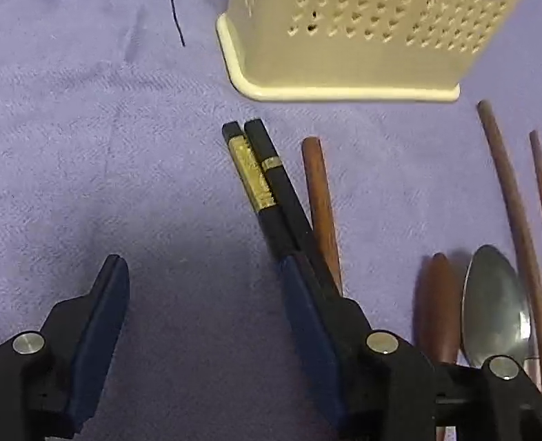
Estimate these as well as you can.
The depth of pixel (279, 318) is 0.138 m.
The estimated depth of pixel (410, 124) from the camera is 0.198 m.
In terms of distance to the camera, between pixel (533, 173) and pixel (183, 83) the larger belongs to pixel (533, 173).
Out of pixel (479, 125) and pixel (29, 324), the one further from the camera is pixel (479, 125).
